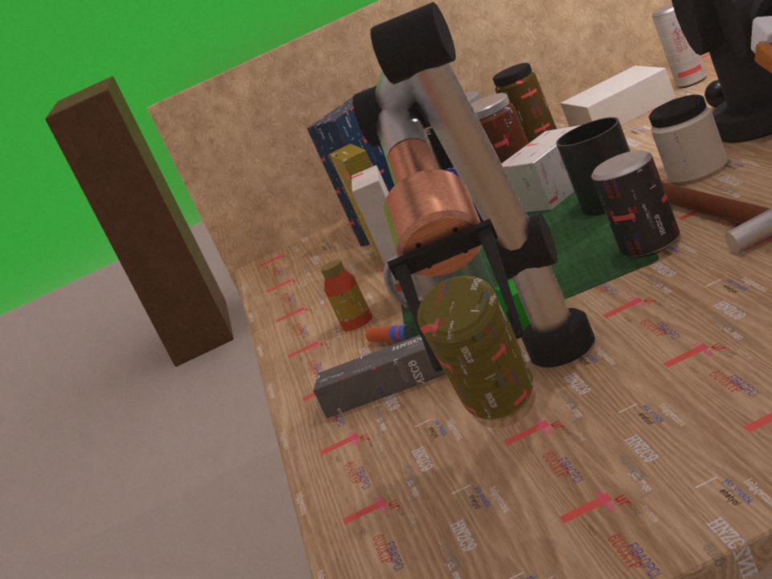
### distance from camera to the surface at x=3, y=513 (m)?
3.60

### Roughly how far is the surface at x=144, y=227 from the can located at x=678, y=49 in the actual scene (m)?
2.39

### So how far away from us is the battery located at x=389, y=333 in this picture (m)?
1.54

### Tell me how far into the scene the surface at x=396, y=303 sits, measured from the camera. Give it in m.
1.68

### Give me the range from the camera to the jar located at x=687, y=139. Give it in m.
1.60

